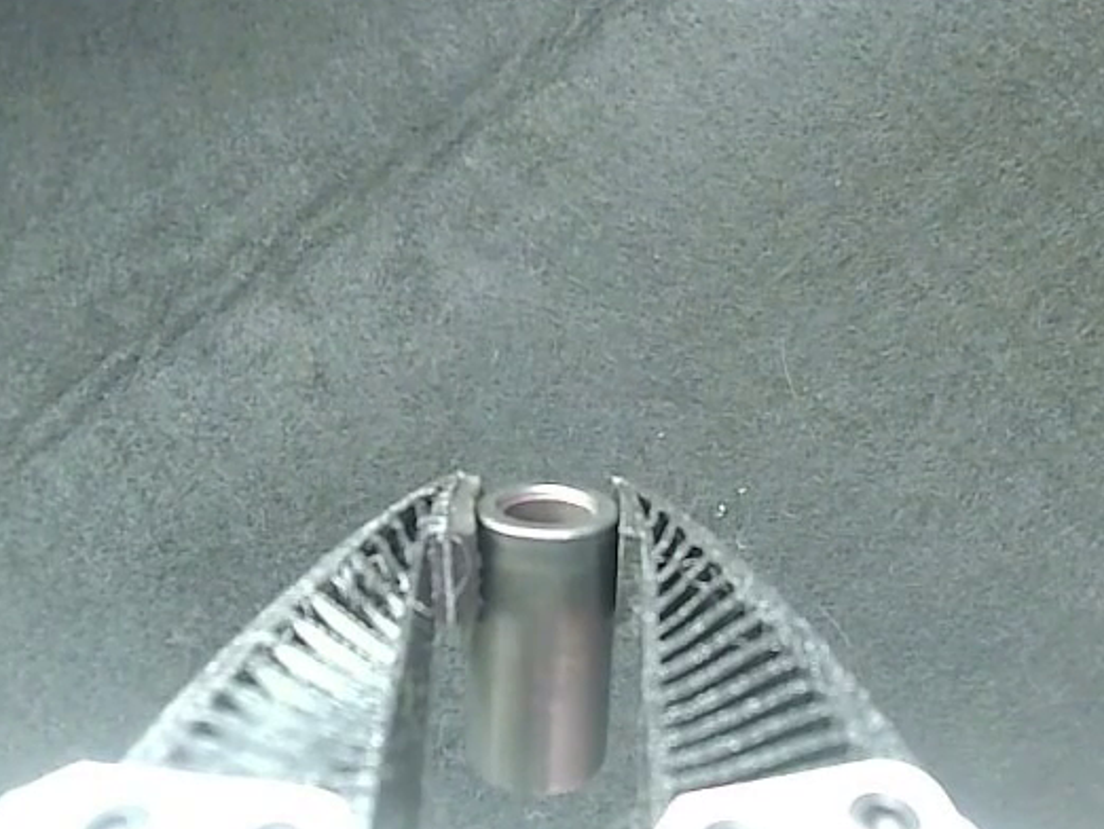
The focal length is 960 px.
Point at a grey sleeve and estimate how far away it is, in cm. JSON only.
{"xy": [540, 637], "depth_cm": 12.1}
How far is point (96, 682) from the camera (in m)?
0.220
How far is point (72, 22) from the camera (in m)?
0.253
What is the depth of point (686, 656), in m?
0.097
